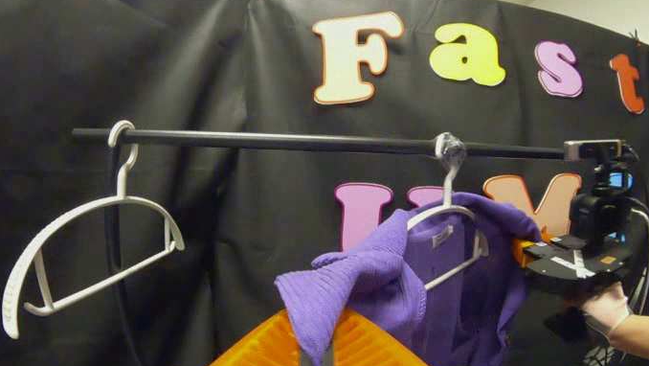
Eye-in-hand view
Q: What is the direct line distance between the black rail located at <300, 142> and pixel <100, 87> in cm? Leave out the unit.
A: 40.4
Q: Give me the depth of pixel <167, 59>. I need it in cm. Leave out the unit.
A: 55.5
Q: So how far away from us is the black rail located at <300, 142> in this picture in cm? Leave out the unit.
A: 28.8
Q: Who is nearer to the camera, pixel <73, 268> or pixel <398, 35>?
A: pixel <73, 268>
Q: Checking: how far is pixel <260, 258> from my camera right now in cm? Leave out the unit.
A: 76.6
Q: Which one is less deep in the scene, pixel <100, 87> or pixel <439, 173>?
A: pixel <100, 87>
